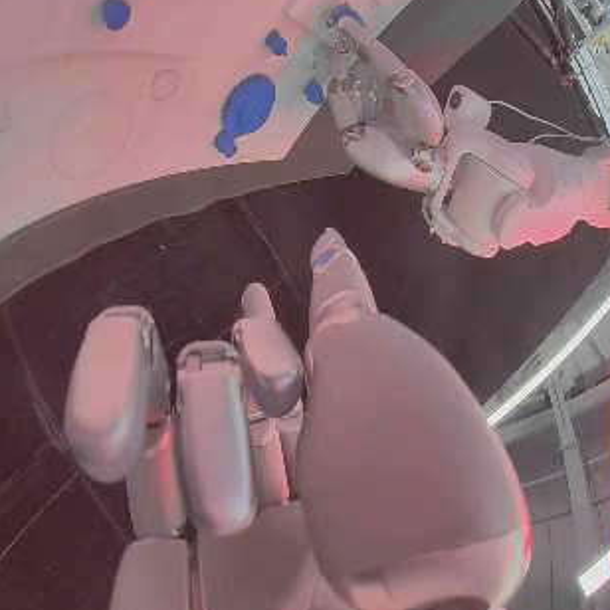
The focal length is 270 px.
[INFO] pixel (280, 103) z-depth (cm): 30
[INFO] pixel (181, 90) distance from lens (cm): 18
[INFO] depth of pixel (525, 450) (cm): 190
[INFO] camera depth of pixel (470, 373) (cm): 106
